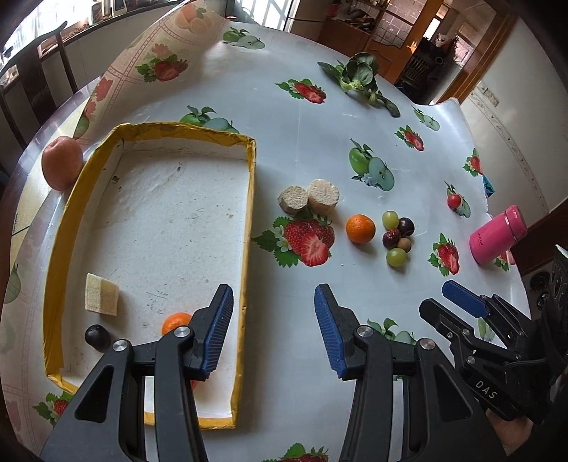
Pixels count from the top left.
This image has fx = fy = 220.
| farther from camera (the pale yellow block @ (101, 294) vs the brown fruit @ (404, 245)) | The brown fruit |
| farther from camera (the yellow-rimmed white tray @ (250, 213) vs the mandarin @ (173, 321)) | The yellow-rimmed white tray |
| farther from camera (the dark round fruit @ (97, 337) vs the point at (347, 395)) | The point at (347, 395) |
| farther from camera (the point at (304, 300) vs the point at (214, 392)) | The point at (304, 300) |
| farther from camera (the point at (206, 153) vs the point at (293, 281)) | The point at (206, 153) |
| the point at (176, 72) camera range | 10.8 inches |
